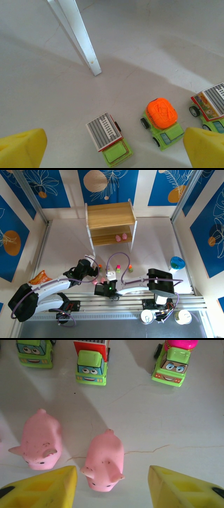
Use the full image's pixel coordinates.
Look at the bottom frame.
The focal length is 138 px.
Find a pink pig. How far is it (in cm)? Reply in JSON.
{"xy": [104, 461], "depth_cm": 10.3}
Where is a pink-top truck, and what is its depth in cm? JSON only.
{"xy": [173, 364], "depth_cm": 11.7}
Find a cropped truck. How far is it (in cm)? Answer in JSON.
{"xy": [34, 352], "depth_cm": 12.3}
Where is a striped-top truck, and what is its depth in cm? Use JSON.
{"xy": [90, 366], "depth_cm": 11.5}
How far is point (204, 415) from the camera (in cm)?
13.7
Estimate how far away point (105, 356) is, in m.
0.120
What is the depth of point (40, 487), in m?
0.073
